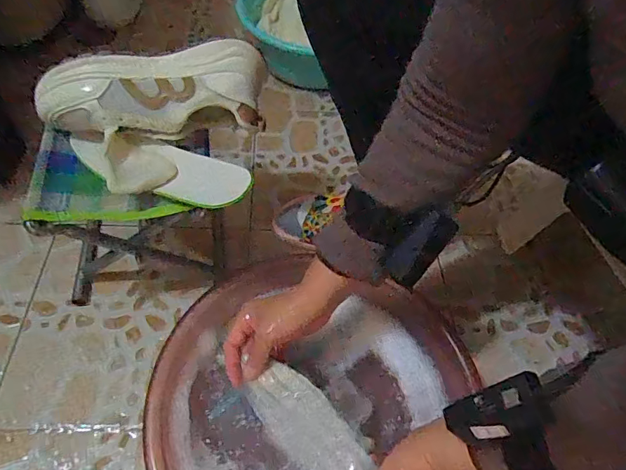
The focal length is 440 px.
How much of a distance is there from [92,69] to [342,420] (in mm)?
460

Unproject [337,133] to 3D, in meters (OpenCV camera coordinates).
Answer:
(0.046, -0.196, 0.844)

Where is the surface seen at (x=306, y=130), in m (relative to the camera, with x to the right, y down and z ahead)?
(-0.013, -0.203, 0.843)

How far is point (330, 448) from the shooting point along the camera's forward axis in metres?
0.458

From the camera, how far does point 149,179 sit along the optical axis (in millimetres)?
463

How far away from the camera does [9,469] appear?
1.573ft

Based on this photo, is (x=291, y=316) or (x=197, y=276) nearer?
(x=291, y=316)

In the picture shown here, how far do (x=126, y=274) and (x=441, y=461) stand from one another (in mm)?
472

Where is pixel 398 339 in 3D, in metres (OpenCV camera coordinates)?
(0.107, 0.132, 0.559)

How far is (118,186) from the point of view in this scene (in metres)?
0.448

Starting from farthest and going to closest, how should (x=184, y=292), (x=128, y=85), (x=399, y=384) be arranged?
(x=184, y=292)
(x=399, y=384)
(x=128, y=85)

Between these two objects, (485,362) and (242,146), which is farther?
(242,146)

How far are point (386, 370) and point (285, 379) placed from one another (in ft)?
0.491

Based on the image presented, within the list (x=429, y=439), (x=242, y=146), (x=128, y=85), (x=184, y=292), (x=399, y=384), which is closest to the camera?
(x=429, y=439)

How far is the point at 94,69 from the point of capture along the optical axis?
0.462 m

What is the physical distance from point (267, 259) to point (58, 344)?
300mm

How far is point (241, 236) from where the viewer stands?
0.671 meters

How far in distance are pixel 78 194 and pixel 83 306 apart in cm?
19.5

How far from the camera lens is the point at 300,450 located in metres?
0.459

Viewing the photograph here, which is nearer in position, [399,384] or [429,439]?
[429,439]

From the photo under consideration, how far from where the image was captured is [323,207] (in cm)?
68.0

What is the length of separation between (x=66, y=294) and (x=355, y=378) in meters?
0.409

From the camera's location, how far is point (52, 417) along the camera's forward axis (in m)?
0.513
